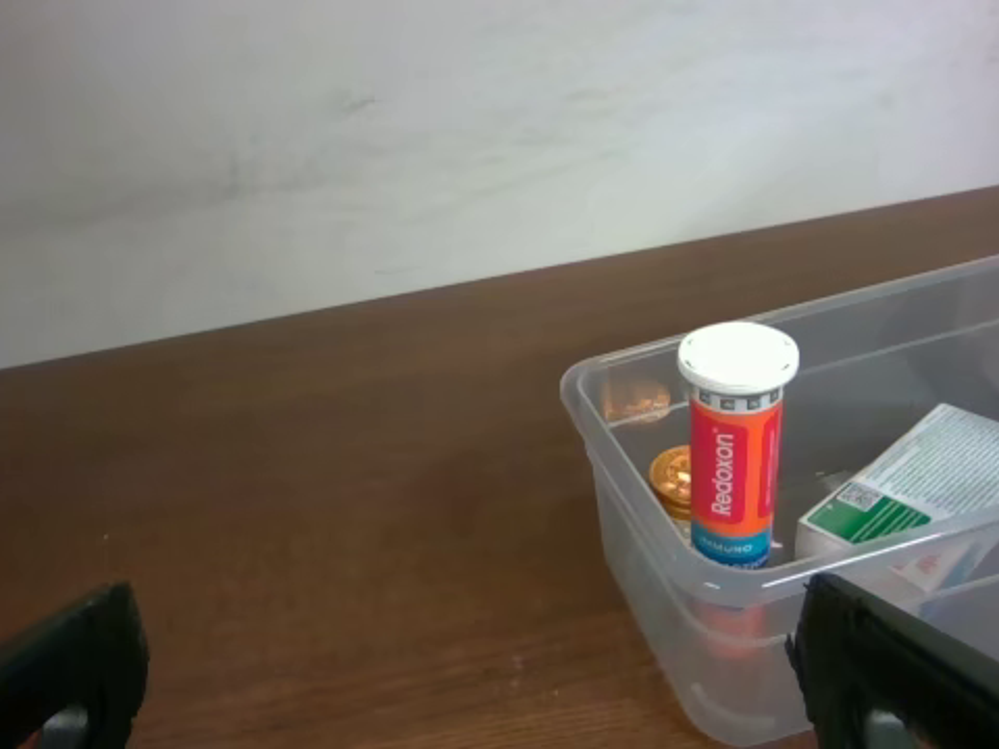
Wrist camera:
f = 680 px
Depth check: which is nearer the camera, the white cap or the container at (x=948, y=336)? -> The white cap
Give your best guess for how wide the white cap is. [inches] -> ~1.3 in
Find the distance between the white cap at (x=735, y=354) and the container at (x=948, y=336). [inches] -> ~7.2 in
